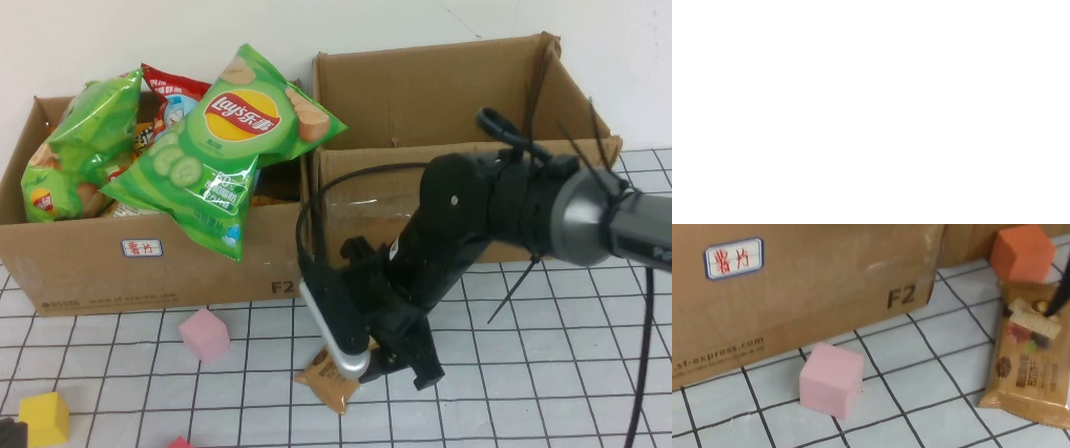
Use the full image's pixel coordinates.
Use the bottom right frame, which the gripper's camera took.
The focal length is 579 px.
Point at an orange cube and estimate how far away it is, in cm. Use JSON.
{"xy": [1021, 252], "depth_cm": 48.2}
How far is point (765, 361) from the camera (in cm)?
46.0
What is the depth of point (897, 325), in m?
0.48
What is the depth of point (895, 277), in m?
0.44
